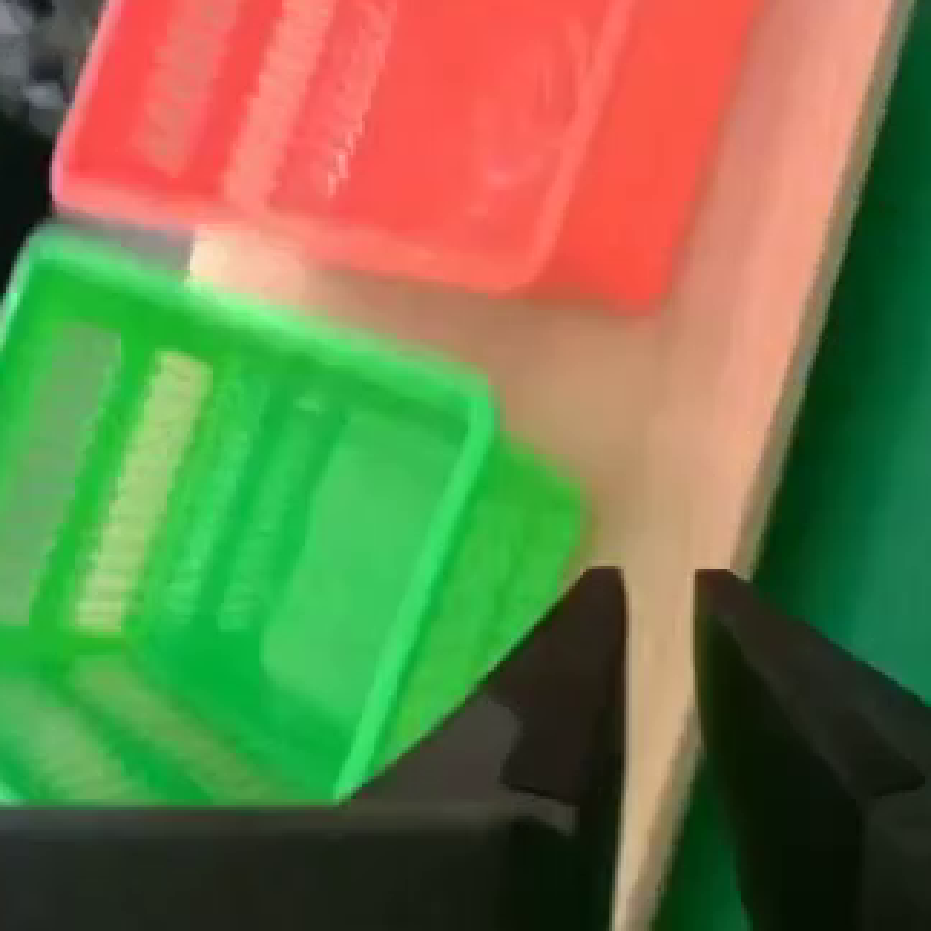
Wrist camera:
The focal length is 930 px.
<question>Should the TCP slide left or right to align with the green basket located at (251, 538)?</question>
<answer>Left.</answer>
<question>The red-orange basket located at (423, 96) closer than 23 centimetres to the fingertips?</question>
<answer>Yes.</answer>
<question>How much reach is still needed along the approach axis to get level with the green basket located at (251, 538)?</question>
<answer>12.3 centimetres.</answer>
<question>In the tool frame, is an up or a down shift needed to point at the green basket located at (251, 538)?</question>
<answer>Down.</answer>
